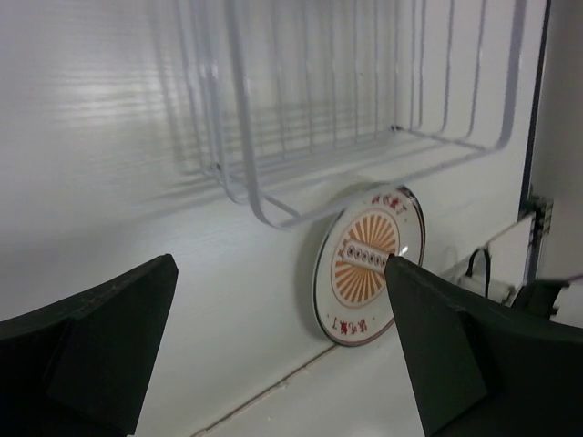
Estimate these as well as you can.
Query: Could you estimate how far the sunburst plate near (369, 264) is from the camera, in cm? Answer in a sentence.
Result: The camera is separated from the sunburst plate near (369, 264) by 43.7 cm.
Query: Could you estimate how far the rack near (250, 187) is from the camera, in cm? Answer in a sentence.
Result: The camera is separated from the rack near (250, 187) by 31.0 cm.
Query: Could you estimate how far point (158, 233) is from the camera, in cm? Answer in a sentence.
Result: The camera is separated from point (158, 233) by 26.8 cm.
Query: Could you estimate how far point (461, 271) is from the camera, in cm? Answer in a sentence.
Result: The camera is separated from point (461, 271) by 59.7 cm.
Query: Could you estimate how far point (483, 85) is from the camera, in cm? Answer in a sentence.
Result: The camera is separated from point (483, 85) by 53.6 cm.
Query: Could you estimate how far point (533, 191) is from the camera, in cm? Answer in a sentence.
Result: The camera is separated from point (533, 191) by 89.3 cm.
